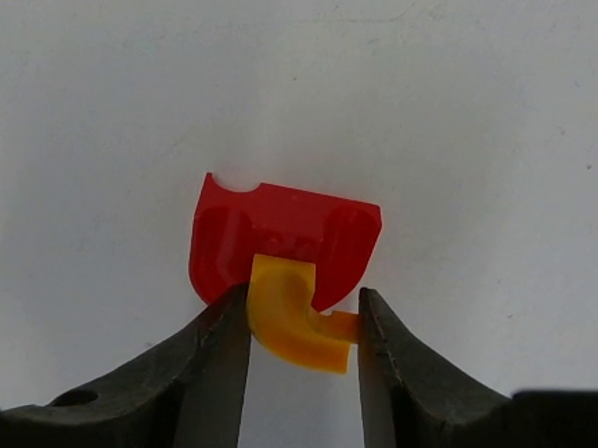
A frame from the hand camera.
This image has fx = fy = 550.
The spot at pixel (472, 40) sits 5.4 in from the camera.
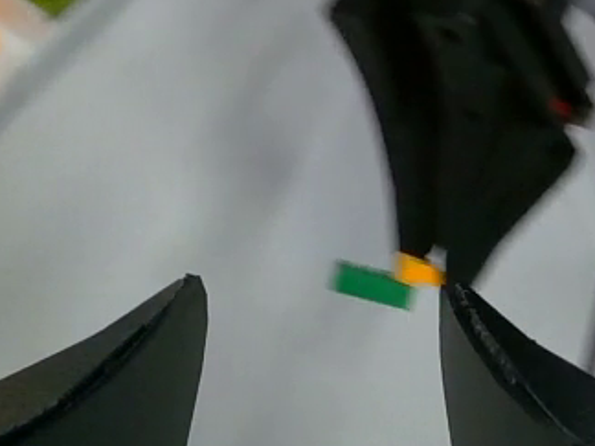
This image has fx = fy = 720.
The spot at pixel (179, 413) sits 5.2 in from the camera.
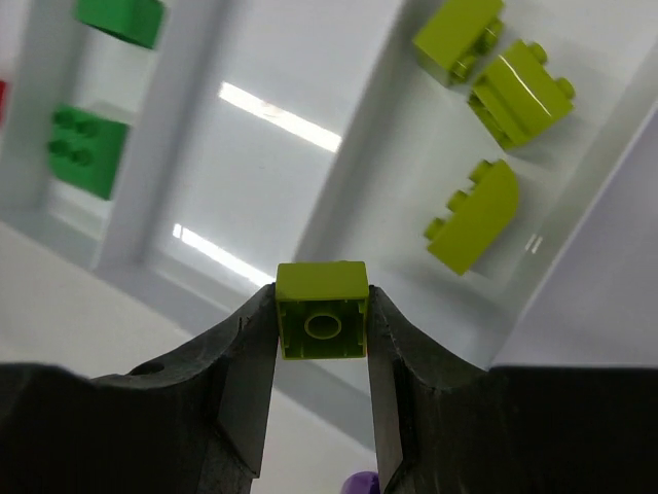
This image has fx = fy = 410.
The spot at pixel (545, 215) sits 7.4 in from the camera.
